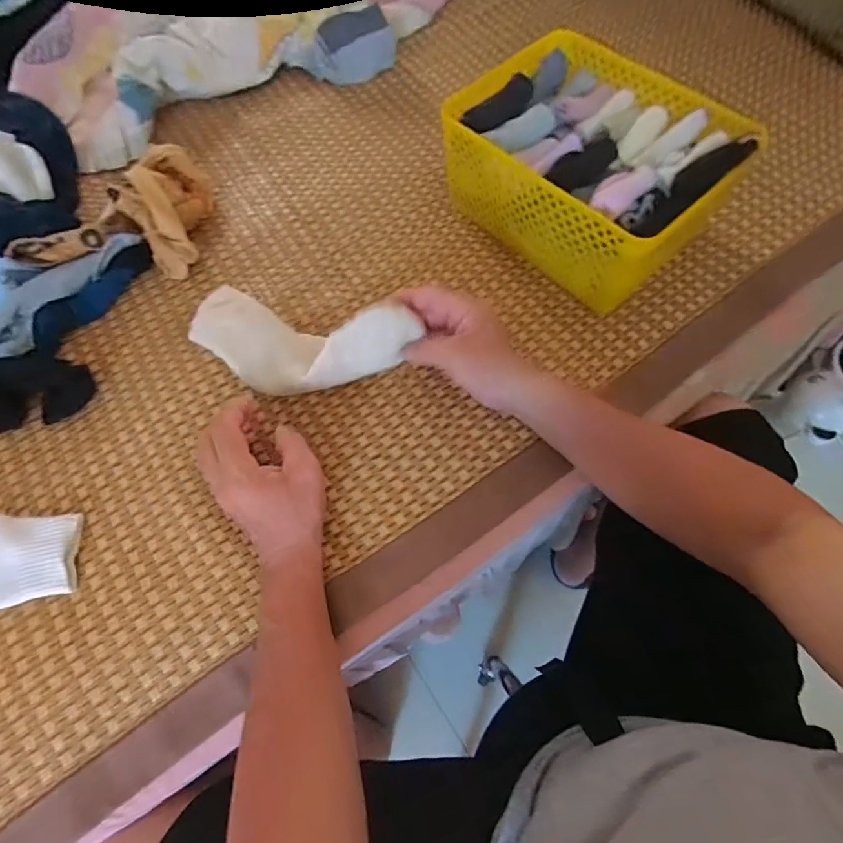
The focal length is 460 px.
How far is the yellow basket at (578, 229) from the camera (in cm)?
52.4
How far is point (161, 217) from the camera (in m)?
0.507
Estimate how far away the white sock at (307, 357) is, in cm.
45.8
